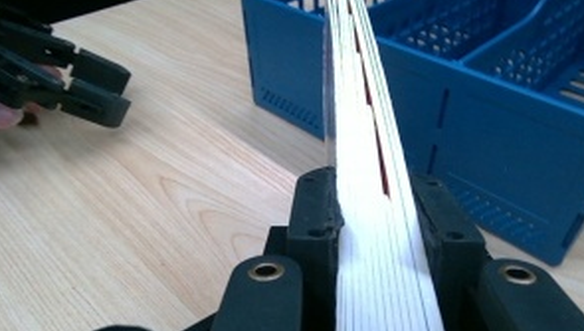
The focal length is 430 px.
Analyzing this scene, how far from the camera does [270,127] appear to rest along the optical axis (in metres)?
0.332

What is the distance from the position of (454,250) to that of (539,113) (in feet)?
0.487

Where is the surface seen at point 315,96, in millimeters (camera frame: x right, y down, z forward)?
(17, -47, 298)

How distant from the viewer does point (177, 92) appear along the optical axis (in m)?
0.379

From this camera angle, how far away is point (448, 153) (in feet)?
0.778

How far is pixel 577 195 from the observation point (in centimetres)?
19.2

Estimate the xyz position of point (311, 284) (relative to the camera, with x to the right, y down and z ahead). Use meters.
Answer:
(0.004, 0.021, 0.076)

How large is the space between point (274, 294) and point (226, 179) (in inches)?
8.99

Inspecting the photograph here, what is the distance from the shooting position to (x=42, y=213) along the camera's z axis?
0.275 m

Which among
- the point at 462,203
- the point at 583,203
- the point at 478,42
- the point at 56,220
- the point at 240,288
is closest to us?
the point at 240,288

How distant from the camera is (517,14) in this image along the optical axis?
413 mm

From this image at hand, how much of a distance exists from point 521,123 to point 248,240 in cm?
15.6

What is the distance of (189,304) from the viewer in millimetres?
218

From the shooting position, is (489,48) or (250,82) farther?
(250,82)

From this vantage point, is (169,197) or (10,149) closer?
(169,197)

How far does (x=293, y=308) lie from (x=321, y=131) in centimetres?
25.5

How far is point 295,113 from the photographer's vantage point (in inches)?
12.78

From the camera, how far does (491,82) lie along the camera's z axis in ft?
0.651

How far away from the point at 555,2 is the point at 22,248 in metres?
0.362

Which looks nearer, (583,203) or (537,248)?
(583,203)

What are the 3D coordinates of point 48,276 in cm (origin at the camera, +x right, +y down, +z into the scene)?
(-12.9, 5.9, 23.7)

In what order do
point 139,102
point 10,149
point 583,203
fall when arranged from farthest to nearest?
point 139,102, point 10,149, point 583,203

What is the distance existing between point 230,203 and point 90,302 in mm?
93
